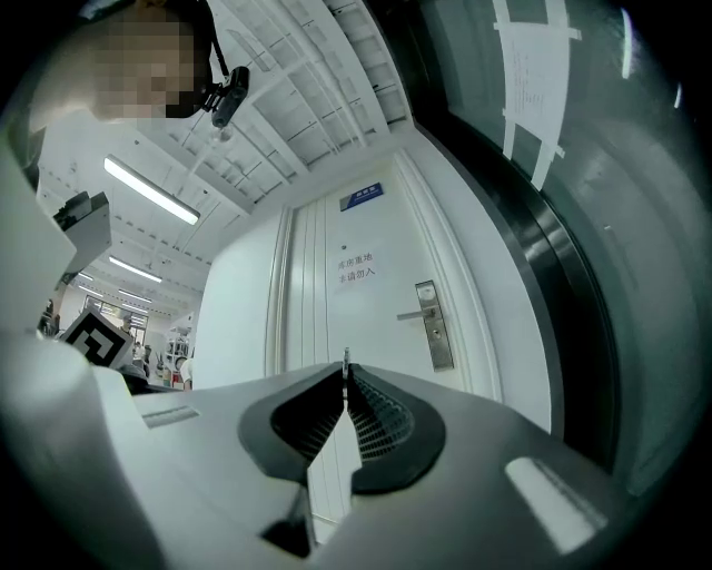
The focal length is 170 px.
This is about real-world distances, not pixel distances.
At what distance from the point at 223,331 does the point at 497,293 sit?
1792 mm

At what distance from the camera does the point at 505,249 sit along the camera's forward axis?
0.51m

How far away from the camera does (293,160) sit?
1317 millimetres

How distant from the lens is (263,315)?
38.52 inches

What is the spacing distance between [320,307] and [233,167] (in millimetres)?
1767

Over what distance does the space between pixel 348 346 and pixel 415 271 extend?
433 mm

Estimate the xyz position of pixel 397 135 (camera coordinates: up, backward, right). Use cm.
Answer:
(114.1, -105.2, 34.4)

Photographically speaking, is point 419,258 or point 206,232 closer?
point 419,258

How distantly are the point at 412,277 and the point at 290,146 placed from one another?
1595 mm

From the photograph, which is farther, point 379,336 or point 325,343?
point 325,343

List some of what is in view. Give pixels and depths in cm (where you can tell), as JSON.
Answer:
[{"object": "key", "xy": [347, 356]}, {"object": "door lock", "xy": [432, 324], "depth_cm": 57.2}]

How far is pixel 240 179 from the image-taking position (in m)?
1.48

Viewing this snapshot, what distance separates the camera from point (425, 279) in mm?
650

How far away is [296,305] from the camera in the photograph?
0.93 m

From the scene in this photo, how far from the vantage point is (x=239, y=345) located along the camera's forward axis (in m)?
1.01

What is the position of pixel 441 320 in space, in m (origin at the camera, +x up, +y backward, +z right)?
(-0.141, -0.562, 0.316)

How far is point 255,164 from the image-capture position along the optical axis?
1358 mm

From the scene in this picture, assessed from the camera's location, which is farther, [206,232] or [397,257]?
[206,232]
